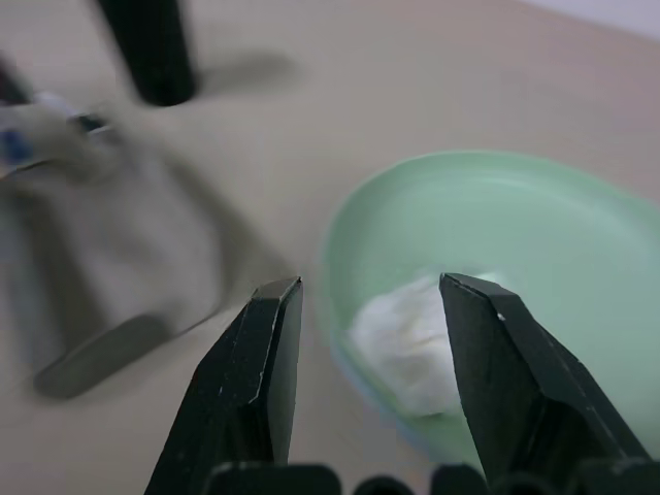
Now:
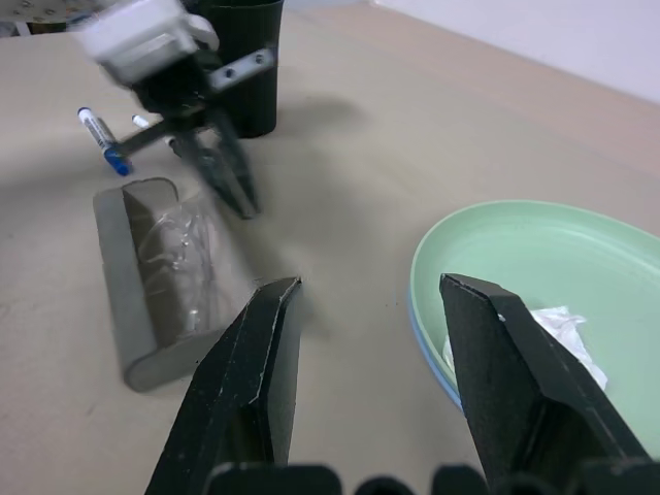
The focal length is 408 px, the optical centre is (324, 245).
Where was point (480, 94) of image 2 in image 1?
[429, 34]
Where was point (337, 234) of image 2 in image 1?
[264, 205]
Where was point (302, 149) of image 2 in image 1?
[230, 112]
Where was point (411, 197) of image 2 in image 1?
[349, 155]
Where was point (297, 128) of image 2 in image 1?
[225, 89]
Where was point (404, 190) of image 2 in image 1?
[341, 148]
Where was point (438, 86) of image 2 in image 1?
[384, 28]
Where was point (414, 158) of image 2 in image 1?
[353, 111]
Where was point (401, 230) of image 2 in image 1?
[336, 194]
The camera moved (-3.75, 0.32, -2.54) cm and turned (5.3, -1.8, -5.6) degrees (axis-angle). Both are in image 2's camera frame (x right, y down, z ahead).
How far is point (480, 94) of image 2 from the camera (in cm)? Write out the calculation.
Same point in image 1: (429, 34)
Lens distortion: small
Without the rotation = (429, 34) rotated by (-5.3, 1.8, 5.6) degrees = (456, 89)
Shift in x = 456 - 480 = -24 px
Pixels from centre = 456 - 324 = 132 px
Depth = (focal length * move right - pixels from centre * move ahead) / shift = (408 * (-3.75) - 132 * (-2.54)) / (-24) = (-1530 - (-335.28)) / (-24) = -1194.72 / (-24) = 49.8 cm
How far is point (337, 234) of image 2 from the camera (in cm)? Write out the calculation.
Same point in image 1: (264, 205)
Lens distortion: small
Without the rotation = (264, 205) rotated by (-5.3, 1.8, 5.6) degrees = (280, 238)
Shift in x = 280 - 337 = -57 px
Pixels from centre = 280 - 324 = -44 px
Depth = (focal length * move right - pixels from centre * move ahead) / shift = (408 * (-3.75) - (-44) * (-2.54)) / (-57) = (-1530 - 111.76) / (-57) = -1641.76 / (-57) = 28.8 cm
